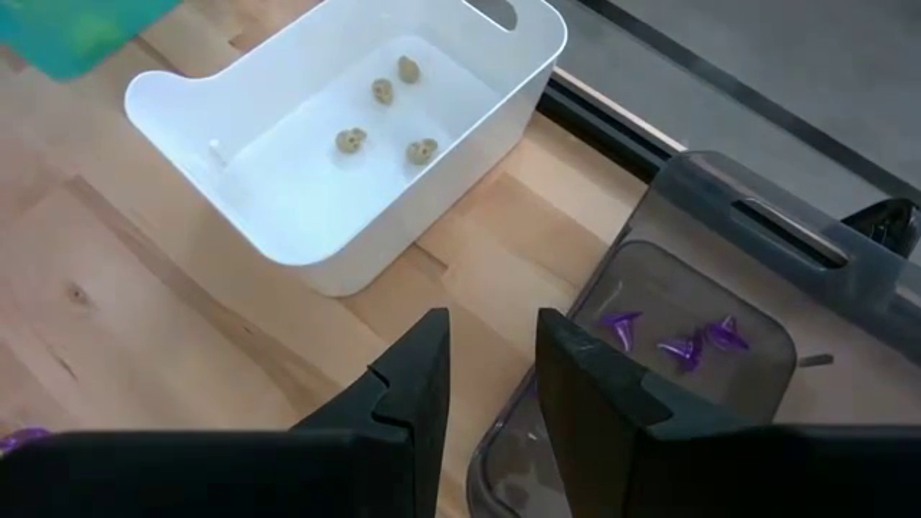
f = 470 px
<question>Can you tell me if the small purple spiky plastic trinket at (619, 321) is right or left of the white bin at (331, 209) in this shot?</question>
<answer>Right.</answer>
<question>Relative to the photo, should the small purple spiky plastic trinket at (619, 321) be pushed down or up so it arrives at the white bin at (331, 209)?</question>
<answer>Up.</answer>
